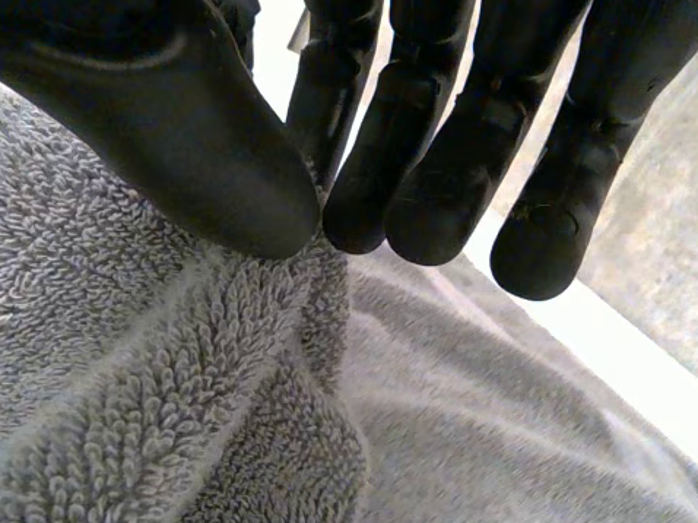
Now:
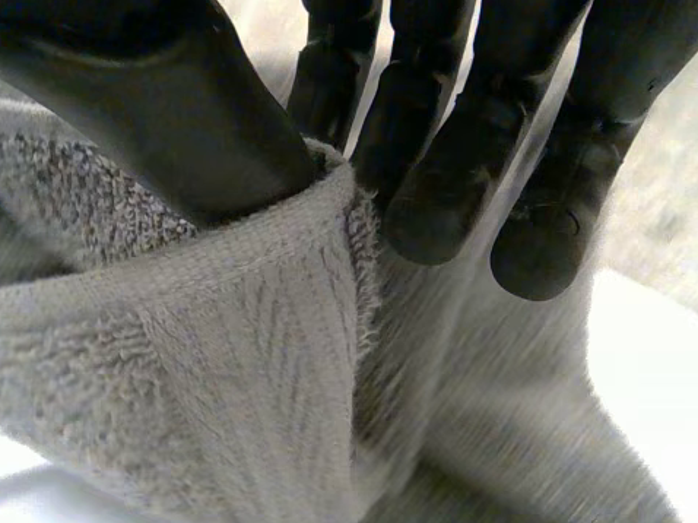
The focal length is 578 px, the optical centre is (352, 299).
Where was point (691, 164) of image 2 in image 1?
out of view
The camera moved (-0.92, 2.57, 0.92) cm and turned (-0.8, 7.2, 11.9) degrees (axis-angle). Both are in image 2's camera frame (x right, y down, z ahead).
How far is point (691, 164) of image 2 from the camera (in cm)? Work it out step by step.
In image 1: out of view, so can't triangulate
Depth ≈ 58.5 cm
